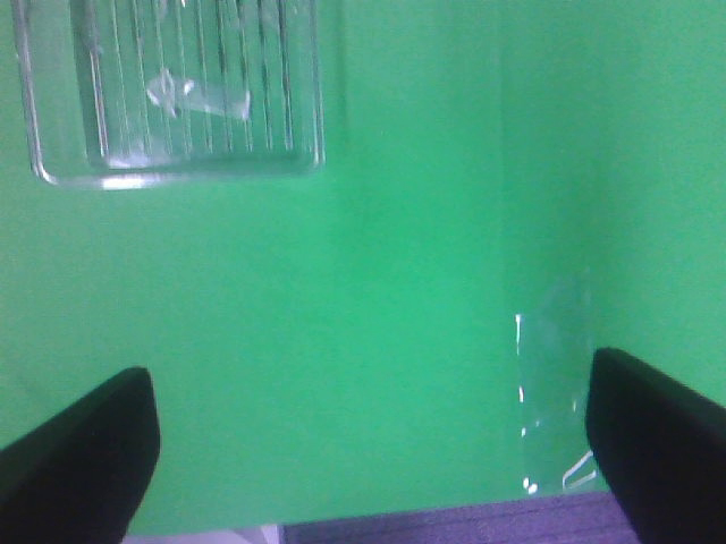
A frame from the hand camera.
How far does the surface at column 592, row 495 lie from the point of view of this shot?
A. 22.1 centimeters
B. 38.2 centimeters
B
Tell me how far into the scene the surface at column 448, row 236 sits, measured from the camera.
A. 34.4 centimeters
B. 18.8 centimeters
A
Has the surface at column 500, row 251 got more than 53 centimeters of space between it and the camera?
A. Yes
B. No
B
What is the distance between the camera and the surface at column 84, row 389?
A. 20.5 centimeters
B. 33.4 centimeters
B
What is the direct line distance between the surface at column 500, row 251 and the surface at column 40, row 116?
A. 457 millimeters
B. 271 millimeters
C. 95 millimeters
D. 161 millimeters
B
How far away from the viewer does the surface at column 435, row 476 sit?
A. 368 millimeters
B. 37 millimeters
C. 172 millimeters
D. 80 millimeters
A
